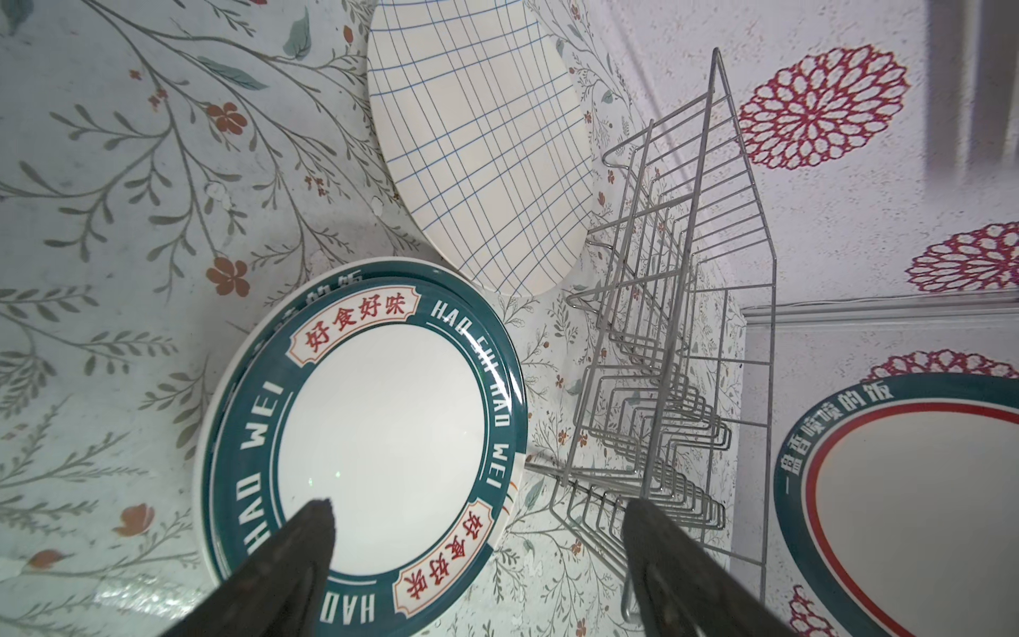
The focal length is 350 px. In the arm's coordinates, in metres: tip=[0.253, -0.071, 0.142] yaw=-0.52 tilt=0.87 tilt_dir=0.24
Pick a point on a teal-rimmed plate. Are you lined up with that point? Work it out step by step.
Teal-rimmed plate: pixel (369, 410)
Spot straight below the gripper: (320, 437)
Gap right in the image ≈ 0.028 m
Gap up in the image ≈ 0.010 m
Image right, in the arm's axes = (cos(yaw), sin(yaw)) = (cos(-0.52), sin(-0.52)) = (0.868, -0.497)
Image up, in the arm's axes = (-sin(yaw), cos(yaw)) = (0.497, 0.868)
Move = gap right * image right + gap up * image up = 0.028 * (0.868, -0.497) + 0.010 * (0.497, 0.868) = (0.029, -0.005) m
New position = tip + move = (0.253, -0.071) + (0.029, -0.005) = (0.282, -0.076) m
Length of the move = sqrt(0.029^2 + (-0.005)^2) = 0.029 m
Lined up (within 0.02 m)? 0.029 >= 0.02, so no
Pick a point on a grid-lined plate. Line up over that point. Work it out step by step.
Grid-lined plate: pixel (475, 104)
Spot straight below the gripper: (320, 437)
Gap right in the image ≈ 0.113 m
Gap up in the image ≈ 0.227 m
Image right, in the arm's axes = (cos(yaw), sin(yaw)) = (cos(-0.52), sin(-0.52)) = (0.868, -0.497)
Image up, in the arm's axes = (-sin(yaw), cos(yaw)) = (0.497, 0.868)
Move = gap right * image right + gap up * image up = 0.113 * (0.868, -0.497) + 0.227 * (0.497, 0.868) = (0.211, 0.141) m
New position = tip + move = (0.253, -0.071) + (0.211, 0.141) = (0.464, 0.070) m
Length of the move = sqrt(0.211^2 + 0.141^2) = 0.254 m
Already lined up (within 0.02 m)? 0.254 >= 0.02, so no
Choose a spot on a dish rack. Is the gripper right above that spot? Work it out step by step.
Dish rack: pixel (656, 430)
Spot straight below the gripper: (320, 437)
Gap right in the image ≈ 0.160 m
Gap up in the image ≈ -0.003 m
Image right, in the arm's axes = (cos(yaw), sin(yaw)) = (cos(-0.52), sin(-0.52)) = (0.868, -0.497)
Image up, in the arm's axes = (-sin(yaw), cos(yaw)) = (0.497, 0.868)
Move = gap right * image right + gap up * image up = 0.160 * (0.868, -0.497) + (-0.003) * (0.497, 0.868) = (0.137, -0.082) m
New position = tip + move = (0.253, -0.071) + (0.137, -0.082) = (0.390, -0.153) m
Length of the move = sqrt(0.137^2 + (-0.082)^2) = 0.160 m
Lined up (within 0.02 m)? 0.160 >= 0.02, so no
